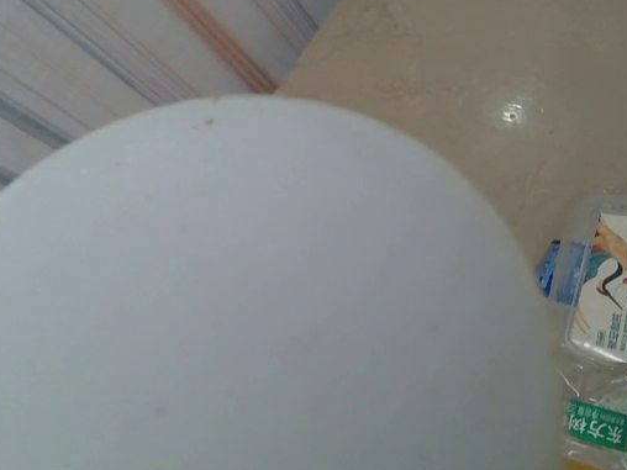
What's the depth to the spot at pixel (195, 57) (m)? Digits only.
0.64
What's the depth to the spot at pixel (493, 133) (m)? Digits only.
0.45
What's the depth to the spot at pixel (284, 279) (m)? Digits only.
0.06
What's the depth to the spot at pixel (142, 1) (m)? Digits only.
0.57
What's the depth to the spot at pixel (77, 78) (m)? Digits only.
0.56
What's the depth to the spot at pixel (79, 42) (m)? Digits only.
0.54
